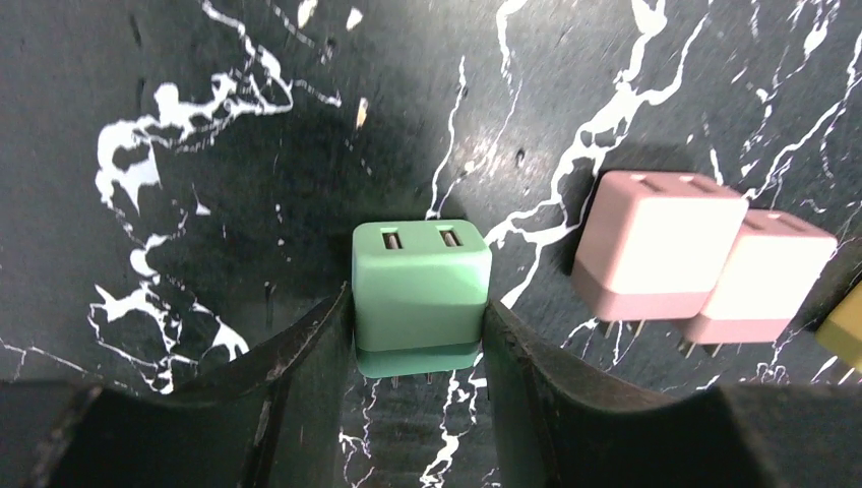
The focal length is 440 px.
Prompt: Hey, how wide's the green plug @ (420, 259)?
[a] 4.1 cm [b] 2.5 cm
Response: a

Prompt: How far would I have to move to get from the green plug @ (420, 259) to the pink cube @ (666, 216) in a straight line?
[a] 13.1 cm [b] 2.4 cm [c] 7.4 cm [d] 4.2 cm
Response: c

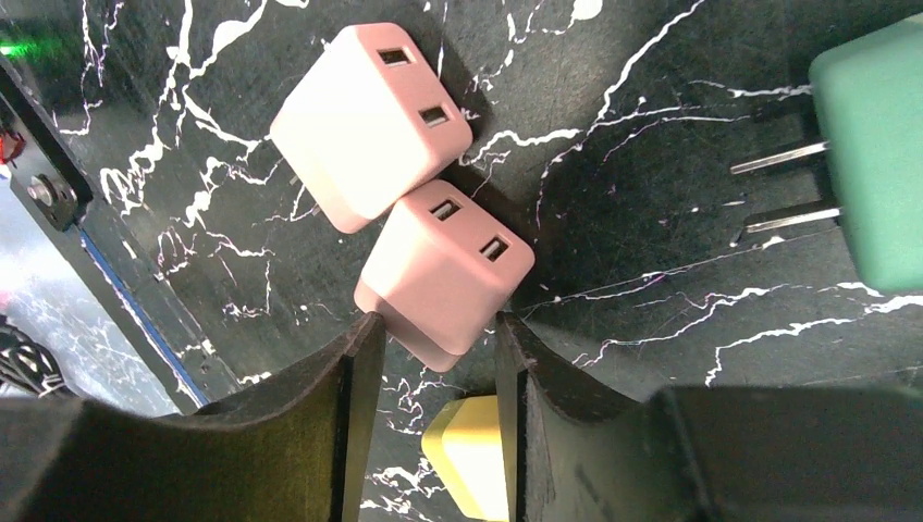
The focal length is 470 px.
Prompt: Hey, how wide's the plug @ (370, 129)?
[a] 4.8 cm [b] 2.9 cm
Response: a

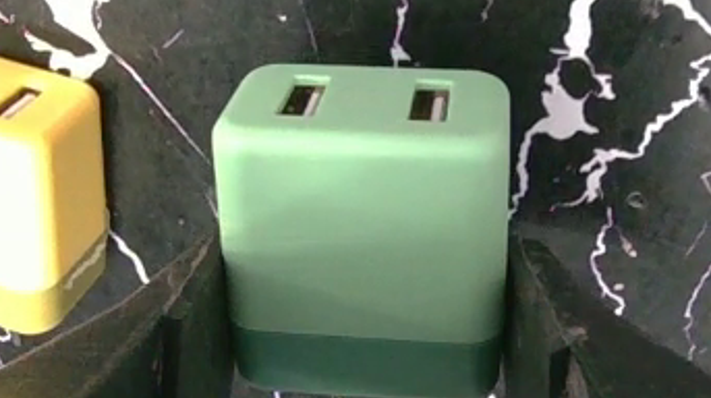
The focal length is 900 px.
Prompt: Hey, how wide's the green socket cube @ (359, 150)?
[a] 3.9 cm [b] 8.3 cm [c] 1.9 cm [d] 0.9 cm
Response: a

